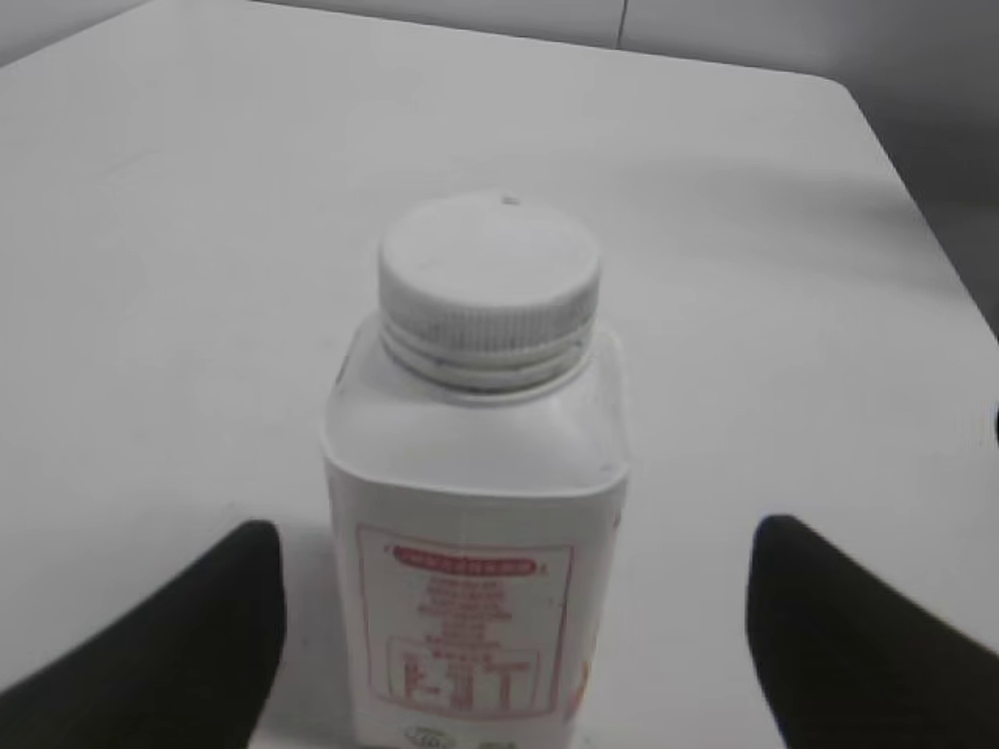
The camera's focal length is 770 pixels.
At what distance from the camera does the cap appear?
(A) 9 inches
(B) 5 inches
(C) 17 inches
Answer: B
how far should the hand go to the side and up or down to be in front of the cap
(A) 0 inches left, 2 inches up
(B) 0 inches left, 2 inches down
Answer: A
